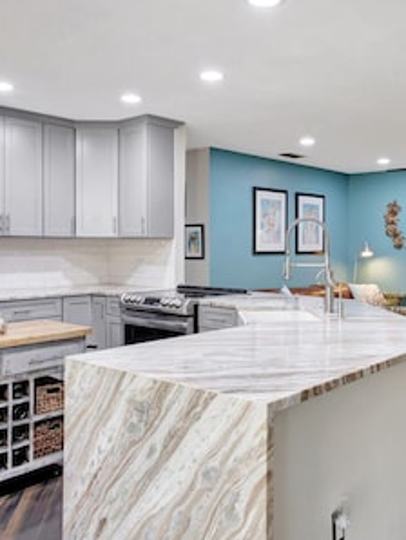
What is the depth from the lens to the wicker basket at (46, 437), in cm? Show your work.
Opposite edges: (47, 419), (47, 455)
Actual size across the view ≈ 19.2 cm
Size in the image = 455 − 419 = 36 px
Focal length ≈ 570 px
Distance from the camera = focal length × actual size ÷ size in the image = 570 × 19.2 ÷ 36 = 304.0 cm
